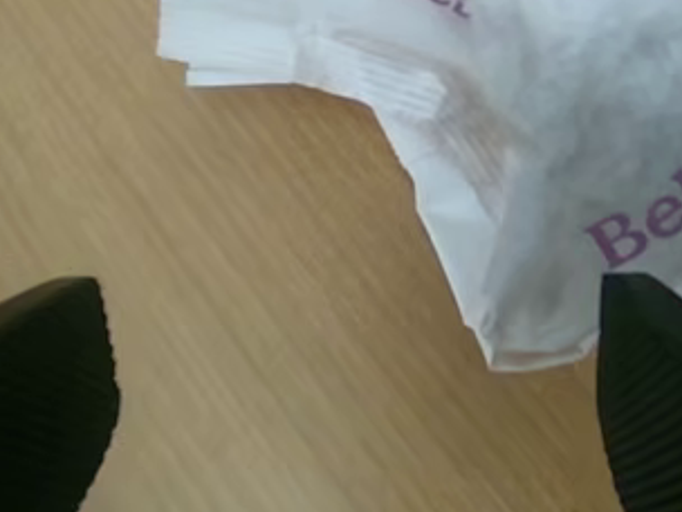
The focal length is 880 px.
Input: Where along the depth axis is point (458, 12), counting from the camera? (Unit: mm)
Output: 154mm.
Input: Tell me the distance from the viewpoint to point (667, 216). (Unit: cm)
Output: 12.2cm.
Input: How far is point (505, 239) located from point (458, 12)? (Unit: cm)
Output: 5.1cm.
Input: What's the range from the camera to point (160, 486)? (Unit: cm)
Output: 19.4cm.
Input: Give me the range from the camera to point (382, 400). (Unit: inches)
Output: 7.2in.
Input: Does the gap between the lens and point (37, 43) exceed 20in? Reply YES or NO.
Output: NO.
